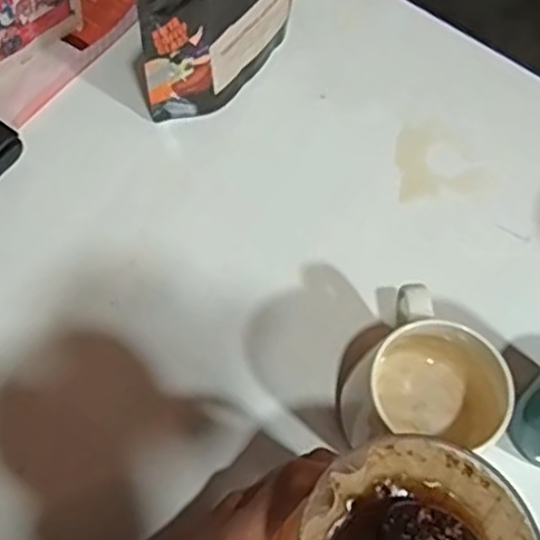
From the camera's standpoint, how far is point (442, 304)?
510mm

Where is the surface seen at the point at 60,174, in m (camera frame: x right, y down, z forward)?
(-0.154, -0.070, 0.525)

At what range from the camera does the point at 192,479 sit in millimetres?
446

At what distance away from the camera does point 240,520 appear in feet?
1.161

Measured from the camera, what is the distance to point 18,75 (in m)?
0.552

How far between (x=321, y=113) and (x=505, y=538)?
0.356 m

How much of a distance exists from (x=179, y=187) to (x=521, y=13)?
5.224 feet

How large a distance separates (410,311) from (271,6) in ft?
0.844

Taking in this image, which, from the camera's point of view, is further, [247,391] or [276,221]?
[276,221]

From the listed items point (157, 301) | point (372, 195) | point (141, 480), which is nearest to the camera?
point (141, 480)

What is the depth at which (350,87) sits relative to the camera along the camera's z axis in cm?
57.6

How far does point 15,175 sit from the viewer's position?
52.2 cm

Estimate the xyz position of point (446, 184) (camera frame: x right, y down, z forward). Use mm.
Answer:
(133, -65, 549)

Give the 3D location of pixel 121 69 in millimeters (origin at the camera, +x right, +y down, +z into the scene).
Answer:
(-119, -160, 568)

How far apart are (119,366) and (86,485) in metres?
0.075

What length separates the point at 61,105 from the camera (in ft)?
1.807

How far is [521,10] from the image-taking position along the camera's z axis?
1.825m

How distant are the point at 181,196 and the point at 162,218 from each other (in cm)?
2.2

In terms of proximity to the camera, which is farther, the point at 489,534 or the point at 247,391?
the point at 247,391

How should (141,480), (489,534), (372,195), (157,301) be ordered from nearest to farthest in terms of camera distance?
(489,534) → (141,480) → (157,301) → (372,195)

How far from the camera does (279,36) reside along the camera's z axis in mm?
583

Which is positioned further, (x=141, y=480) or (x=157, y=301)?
(x=157, y=301)

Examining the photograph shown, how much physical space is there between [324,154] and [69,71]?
21.1 centimetres
